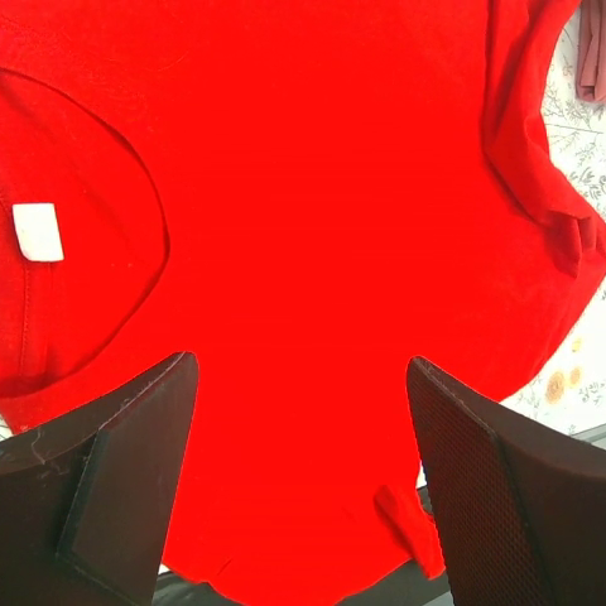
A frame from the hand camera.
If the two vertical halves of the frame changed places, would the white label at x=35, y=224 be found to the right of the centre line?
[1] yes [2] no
[1] yes
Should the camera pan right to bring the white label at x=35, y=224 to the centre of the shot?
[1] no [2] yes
[1] no
